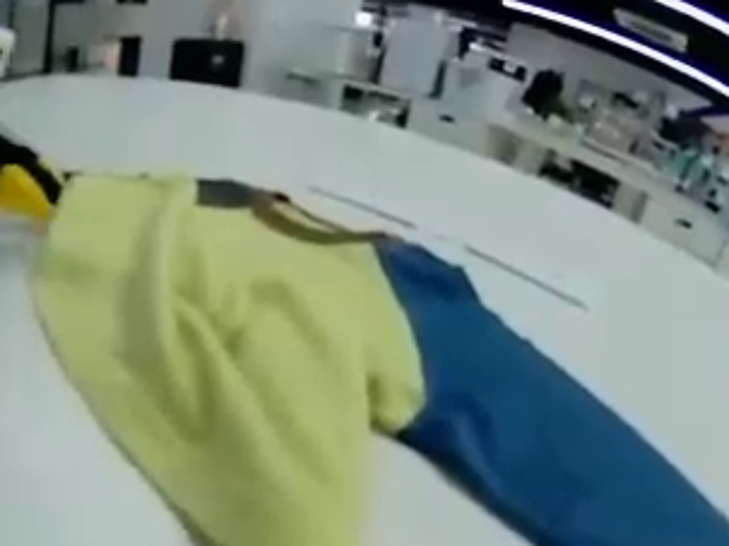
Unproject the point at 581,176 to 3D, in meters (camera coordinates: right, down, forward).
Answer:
(2.060, -1.011, 4.533)

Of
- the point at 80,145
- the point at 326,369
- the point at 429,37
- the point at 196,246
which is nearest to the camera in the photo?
the point at 326,369

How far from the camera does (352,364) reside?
0.23 m

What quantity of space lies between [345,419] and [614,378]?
0.22m

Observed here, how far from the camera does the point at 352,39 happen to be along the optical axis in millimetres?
2540

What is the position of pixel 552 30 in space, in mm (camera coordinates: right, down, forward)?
(2278, -3092, 5432)

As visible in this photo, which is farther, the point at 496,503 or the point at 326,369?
the point at 326,369

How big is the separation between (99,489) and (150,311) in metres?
0.10

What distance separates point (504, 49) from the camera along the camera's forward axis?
556.0 centimetres

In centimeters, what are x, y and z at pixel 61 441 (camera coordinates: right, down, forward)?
(-11.3, 5.8, 15.7)

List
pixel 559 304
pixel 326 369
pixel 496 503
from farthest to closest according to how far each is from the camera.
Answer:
pixel 559 304
pixel 326 369
pixel 496 503

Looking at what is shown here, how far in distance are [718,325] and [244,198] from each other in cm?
55.5

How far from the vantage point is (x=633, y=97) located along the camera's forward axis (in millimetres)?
5249

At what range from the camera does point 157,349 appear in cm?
20.8

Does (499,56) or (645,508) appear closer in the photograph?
(645,508)

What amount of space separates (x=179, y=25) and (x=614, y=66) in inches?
192.25

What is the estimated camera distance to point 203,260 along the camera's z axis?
0.29m

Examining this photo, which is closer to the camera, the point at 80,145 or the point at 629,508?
the point at 629,508

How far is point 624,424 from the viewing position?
0.27 metres

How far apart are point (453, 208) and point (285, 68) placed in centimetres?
263.0

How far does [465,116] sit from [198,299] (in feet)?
7.43

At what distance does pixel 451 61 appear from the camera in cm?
229.7

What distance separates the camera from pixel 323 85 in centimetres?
290.6
